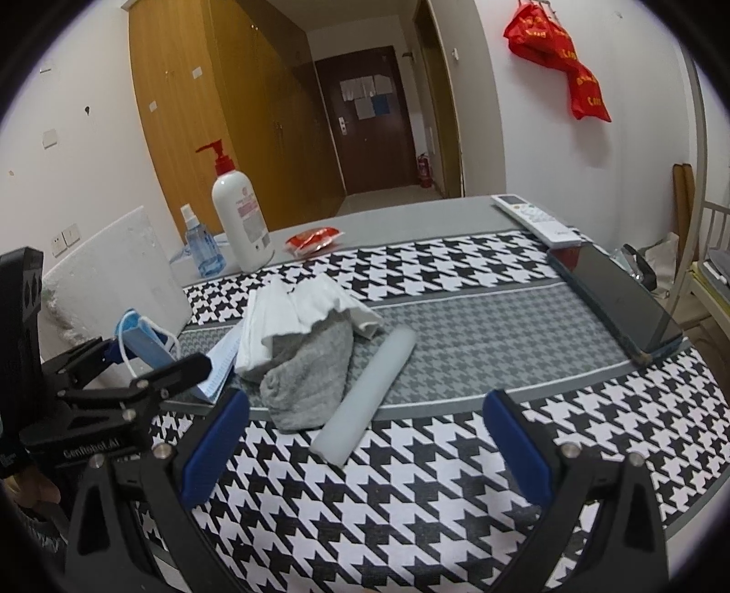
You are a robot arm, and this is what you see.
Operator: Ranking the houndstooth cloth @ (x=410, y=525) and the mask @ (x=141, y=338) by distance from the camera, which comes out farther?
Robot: That would be the mask.
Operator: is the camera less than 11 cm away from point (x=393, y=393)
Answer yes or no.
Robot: no
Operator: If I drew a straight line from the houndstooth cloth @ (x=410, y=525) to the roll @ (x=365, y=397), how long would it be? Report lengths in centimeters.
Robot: That's roughly 8.0 cm.
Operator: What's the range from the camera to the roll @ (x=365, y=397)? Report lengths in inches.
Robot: 6.4 in, roughly.
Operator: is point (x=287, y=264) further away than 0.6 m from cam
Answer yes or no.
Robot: no
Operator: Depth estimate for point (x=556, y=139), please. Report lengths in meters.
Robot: That's 0.863 m.
